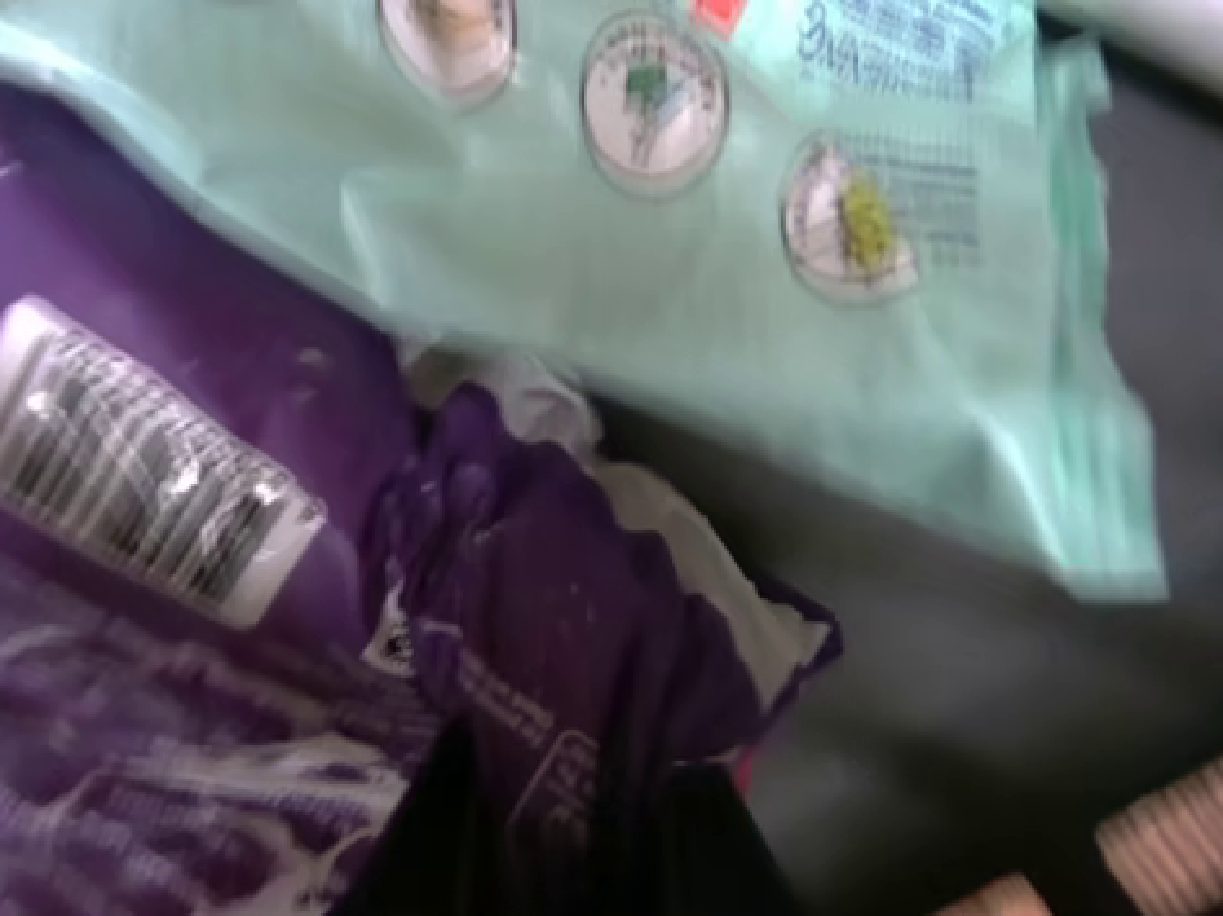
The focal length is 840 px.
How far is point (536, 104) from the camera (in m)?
0.129
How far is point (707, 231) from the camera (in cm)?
13.4
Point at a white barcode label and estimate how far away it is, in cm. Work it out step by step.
Location: (76, 441)
Edges: (85, 551), (178, 393)
Size in pixels = sqrt((178 - 85)**2 + (551 - 393)**2) = 183 px
True size ~ 3.0 cm
Distance from the camera = focal length * true size / size in pixels = 840 * 3.0 / 183 = 13.8 cm
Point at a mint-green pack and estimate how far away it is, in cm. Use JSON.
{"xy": [743, 203], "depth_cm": 13.3}
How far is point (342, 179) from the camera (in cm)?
13.1
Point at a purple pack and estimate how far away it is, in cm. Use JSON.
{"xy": [140, 578], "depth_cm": 13.6}
